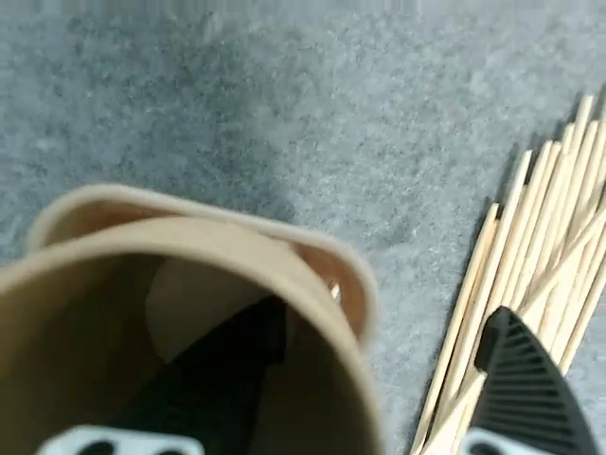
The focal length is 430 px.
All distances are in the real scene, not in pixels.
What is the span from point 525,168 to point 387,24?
0.391ft

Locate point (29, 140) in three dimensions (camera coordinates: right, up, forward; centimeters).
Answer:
(-16.0, 4.9, 24.0)

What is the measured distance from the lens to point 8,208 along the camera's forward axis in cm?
24.1

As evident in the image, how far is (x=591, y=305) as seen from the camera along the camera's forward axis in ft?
0.863

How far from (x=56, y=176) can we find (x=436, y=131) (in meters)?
0.221

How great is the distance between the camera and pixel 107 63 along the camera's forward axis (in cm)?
24.2

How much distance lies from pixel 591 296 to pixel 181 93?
0.899 ft

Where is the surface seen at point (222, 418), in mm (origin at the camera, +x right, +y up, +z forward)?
(-18, -37, 83)

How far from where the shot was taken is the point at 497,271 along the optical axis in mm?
258

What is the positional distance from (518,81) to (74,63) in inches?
10.19

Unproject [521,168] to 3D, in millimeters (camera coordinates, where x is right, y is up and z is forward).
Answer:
(126, 36, 260)

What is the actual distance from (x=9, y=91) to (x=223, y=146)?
0.401 feet

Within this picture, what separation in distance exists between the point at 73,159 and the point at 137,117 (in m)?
0.043

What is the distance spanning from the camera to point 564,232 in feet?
0.846

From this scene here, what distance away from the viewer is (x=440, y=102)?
0.256 meters

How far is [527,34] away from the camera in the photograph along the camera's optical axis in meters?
0.258

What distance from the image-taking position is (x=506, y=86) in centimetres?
25.9

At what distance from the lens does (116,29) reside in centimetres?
24.1
